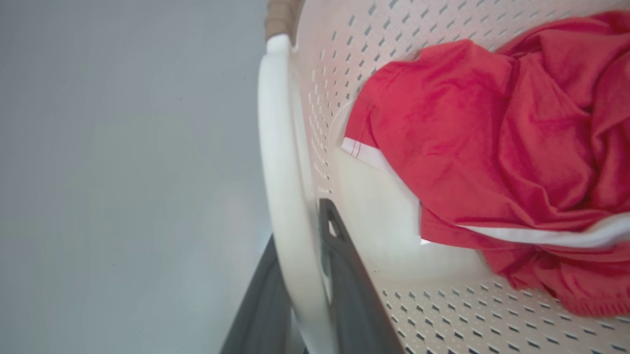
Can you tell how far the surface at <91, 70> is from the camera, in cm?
around 41.8 centimetres
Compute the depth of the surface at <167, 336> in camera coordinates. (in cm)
around 37.9 centimetres
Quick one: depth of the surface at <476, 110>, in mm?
around 179 millimetres
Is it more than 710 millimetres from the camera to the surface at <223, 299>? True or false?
false
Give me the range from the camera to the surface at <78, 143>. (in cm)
around 40.9 centimetres
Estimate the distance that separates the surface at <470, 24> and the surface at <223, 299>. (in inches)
around 17.0 inches
